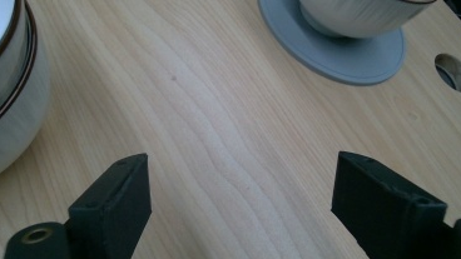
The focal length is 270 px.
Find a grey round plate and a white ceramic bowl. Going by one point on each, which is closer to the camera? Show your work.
Grey round plate: pixel (360, 61), depth ~ 24.4 cm
White ceramic bowl: pixel (357, 19), depth ~ 19.5 cm
Depths: 19.5 < 24.4
Answer: white ceramic bowl
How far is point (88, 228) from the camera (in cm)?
6.4
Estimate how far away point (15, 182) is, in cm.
14.3
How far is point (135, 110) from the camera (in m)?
0.17
